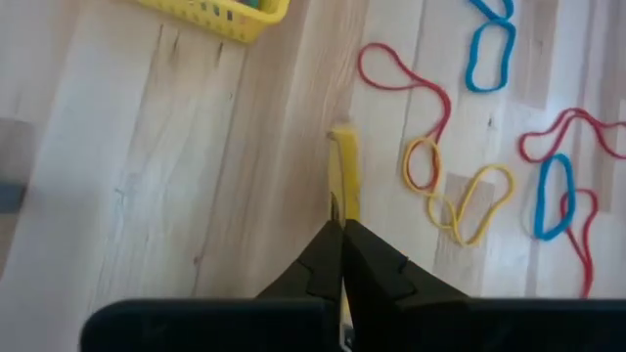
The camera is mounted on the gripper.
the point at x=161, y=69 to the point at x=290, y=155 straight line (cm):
9
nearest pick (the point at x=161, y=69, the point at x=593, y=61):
point at x=161, y=69
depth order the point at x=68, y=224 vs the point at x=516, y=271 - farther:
point at x=516, y=271
